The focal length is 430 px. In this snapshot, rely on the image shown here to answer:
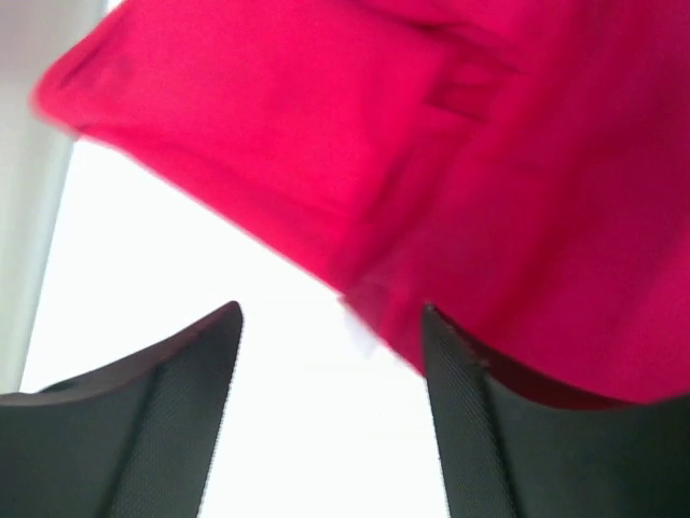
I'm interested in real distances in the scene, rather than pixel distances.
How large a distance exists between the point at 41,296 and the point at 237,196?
0.212 metres

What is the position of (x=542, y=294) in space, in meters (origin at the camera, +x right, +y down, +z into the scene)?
(0.081, 0.013, 0.173)

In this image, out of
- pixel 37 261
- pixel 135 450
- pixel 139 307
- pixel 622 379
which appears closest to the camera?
pixel 135 450

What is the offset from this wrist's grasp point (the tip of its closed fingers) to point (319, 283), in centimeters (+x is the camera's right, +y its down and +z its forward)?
(-0.7, -0.6, 7.0)

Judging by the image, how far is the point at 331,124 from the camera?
0.201 m

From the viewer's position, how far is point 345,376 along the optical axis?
21.7cm

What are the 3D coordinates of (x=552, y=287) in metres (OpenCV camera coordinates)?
(0.084, 0.010, 0.171)

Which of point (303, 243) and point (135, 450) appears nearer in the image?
point (135, 450)

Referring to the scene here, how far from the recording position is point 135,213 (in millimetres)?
277

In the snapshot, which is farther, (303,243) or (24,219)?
(24,219)

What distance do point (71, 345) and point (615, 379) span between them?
0.348m

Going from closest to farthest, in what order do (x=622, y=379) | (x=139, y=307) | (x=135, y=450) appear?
(x=135, y=450)
(x=622, y=379)
(x=139, y=307)

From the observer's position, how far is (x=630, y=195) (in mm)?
157

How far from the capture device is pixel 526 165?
0.172 m

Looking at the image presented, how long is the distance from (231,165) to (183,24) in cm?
8.5

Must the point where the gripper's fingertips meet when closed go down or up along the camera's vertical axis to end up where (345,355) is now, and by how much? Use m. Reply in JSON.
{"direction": "down", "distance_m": 0.030}

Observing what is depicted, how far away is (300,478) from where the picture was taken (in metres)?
0.234

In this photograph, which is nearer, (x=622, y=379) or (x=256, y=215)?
(x=622, y=379)

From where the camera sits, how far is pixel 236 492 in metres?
0.255

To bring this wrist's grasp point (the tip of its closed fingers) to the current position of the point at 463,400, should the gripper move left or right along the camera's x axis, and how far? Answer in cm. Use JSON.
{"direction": "right", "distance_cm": 3.2}

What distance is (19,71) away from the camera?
275 mm

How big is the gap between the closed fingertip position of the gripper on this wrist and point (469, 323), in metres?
0.072

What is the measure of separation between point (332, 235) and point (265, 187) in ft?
0.149

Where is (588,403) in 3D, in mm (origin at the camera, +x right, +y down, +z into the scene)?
(38, 22, 66)

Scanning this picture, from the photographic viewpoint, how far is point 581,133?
6.40 inches

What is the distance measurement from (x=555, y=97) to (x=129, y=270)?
0.265 meters

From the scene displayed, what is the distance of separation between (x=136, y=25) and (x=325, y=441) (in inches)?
10.19
